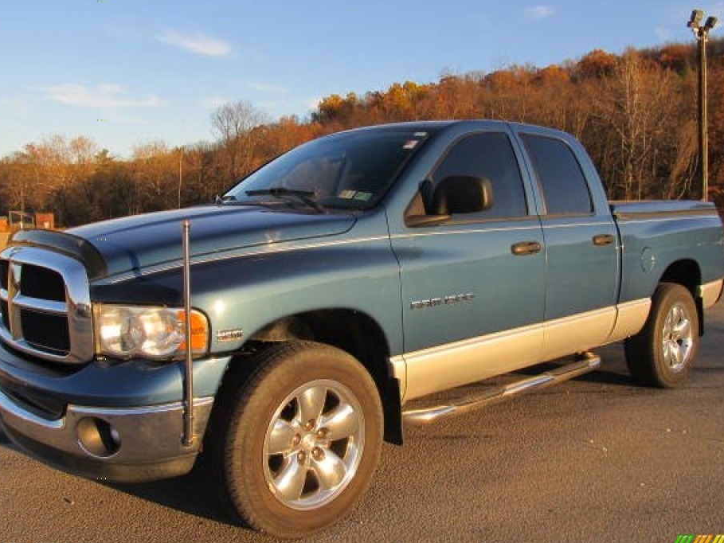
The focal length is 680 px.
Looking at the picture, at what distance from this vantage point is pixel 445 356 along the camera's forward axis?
3.71 metres

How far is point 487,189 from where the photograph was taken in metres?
3.65

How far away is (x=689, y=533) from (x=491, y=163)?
2312mm

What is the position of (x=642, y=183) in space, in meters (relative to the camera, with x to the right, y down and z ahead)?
(21.82, -6.86, 53.12)

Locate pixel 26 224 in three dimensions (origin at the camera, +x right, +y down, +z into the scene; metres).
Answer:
(-2.06, -0.29, 4.10)

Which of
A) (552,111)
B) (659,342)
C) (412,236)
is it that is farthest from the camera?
(552,111)

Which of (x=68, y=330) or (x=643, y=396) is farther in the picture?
(x=643, y=396)

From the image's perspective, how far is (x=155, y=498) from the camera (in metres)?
3.59

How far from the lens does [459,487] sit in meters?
3.77

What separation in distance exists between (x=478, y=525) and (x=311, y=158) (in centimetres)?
246

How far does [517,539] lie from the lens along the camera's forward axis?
10.4 ft

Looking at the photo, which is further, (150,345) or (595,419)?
(595,419)

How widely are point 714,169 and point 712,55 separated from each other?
28917 millimetres

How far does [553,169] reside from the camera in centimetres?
476

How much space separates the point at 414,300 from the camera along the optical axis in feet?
11.5

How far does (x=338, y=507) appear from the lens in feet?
10.6

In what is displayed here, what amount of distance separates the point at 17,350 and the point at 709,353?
6.55 meters

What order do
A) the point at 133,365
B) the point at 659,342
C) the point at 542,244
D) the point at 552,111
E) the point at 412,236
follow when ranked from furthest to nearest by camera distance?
the point at 552,111 → the point at 659,342 → the point at 542,244 → the point at 412,236 → the point at 133,365

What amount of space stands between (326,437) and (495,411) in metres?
2.31

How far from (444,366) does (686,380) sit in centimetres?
327

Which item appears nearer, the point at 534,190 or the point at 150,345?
the point at 150,345

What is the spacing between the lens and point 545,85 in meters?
67.8

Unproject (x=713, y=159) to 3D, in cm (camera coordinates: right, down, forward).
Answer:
(2857, -911, 5564)
